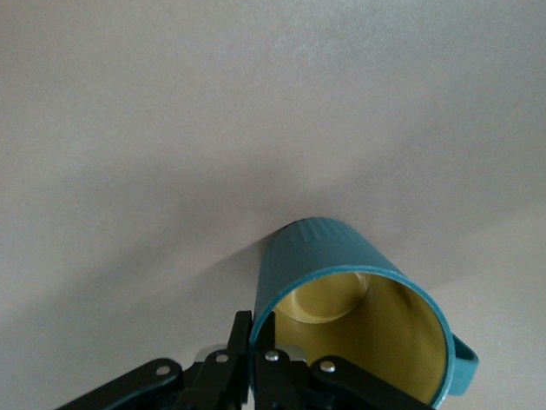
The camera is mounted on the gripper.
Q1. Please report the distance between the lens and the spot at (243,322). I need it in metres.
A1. 0.146 metres

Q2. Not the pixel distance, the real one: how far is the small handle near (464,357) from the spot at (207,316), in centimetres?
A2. 15.4 centimetres

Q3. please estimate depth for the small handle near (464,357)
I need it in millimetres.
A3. 161 millimetres

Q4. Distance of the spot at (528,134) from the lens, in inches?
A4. 7.8 inches

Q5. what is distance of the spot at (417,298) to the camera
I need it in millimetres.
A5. 144 millimetres

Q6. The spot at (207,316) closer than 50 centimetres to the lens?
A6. yes

